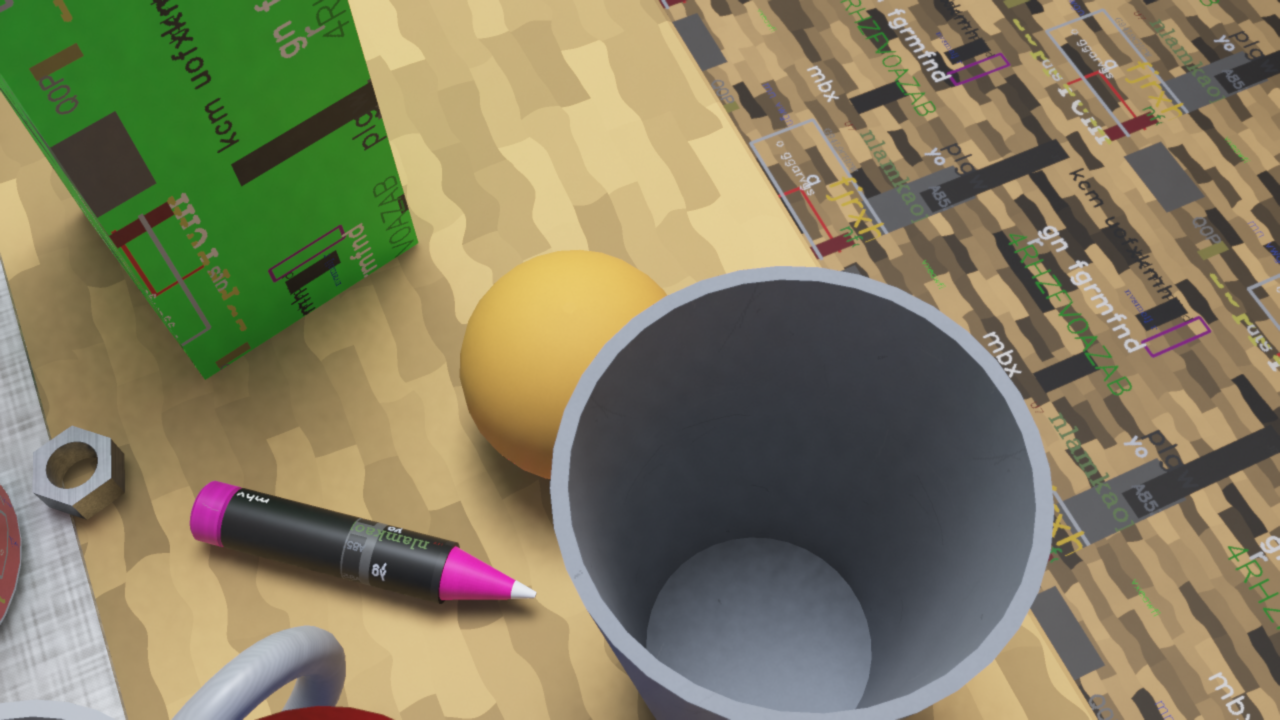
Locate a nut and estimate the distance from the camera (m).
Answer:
[67,455], 0.337 m

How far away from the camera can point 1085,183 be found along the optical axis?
1.30 metres

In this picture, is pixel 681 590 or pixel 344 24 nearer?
pixel 344 24

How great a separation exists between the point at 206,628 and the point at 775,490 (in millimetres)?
143

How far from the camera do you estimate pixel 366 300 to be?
0.37 meters

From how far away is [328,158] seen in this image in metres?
0.32

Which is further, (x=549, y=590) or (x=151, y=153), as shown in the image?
(x=549, y=590)

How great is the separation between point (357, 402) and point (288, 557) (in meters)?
0.05

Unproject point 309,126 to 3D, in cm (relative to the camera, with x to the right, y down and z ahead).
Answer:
(-7.8, -5.5, 30.8)

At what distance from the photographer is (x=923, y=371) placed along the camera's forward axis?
0.25 meters

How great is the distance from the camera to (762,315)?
252mm

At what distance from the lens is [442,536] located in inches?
13.11

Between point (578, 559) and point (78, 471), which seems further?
point (78, 471)

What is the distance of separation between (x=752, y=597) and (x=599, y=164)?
13.9 cm

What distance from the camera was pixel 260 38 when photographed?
10.97 inches

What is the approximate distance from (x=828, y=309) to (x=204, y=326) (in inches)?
6.75

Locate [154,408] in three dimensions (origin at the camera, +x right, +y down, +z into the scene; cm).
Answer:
(-13.0, 1.3, 35.1)

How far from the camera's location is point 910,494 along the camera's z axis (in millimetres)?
276
